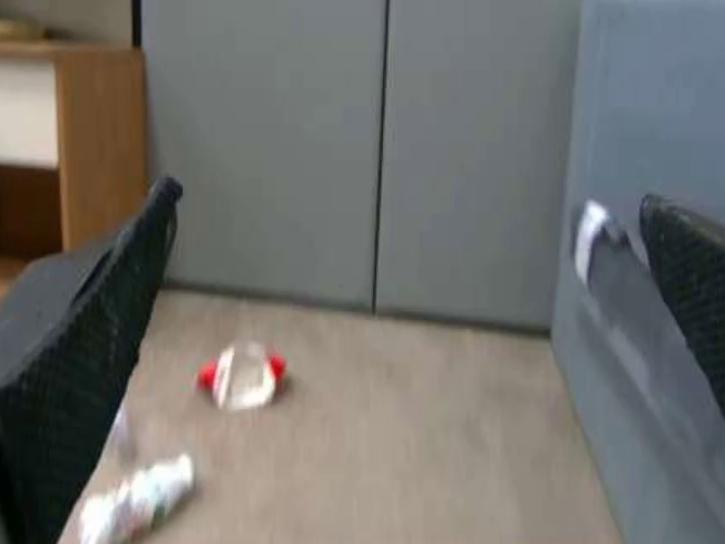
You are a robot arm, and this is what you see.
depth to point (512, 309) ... 1207mm
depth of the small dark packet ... not in the image
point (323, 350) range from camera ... 1094mm
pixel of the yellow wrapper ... not in view
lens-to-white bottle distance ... 655mm
